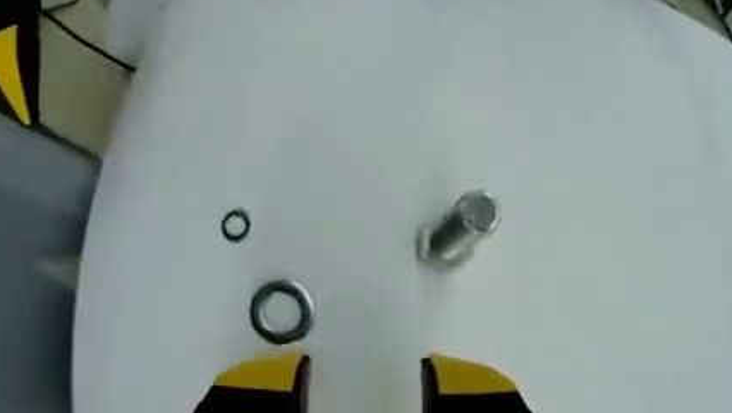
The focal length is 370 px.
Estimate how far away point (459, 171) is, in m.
0.216
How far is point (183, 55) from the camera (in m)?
0.250
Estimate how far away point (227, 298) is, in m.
0.191
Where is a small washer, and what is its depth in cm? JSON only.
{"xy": [280, 338], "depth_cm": 18.3}
